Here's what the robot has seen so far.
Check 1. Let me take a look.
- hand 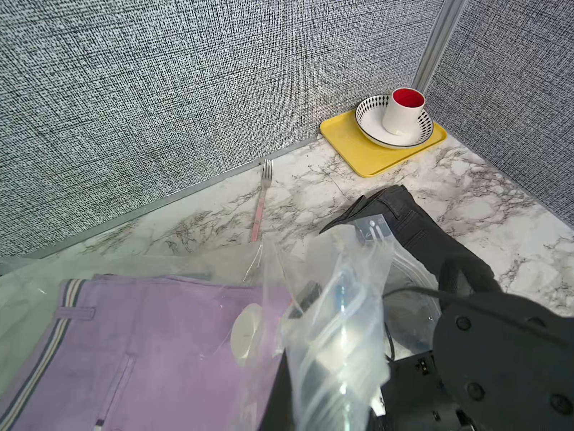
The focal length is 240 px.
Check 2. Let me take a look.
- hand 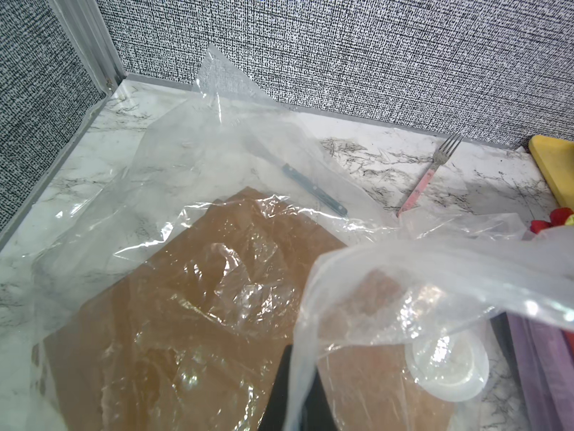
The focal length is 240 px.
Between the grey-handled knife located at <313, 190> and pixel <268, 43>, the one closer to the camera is the grey-handled knife located at <313, 190>.
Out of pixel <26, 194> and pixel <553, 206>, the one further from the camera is pixel <553, 206>.
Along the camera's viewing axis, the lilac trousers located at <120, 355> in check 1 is 11 inches out.
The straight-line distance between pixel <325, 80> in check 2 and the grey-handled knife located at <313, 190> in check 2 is 9 inches.
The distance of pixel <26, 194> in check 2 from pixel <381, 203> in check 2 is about 20 inches.
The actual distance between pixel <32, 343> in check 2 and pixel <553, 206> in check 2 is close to 29 inches.
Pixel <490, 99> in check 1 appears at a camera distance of 24 inches.
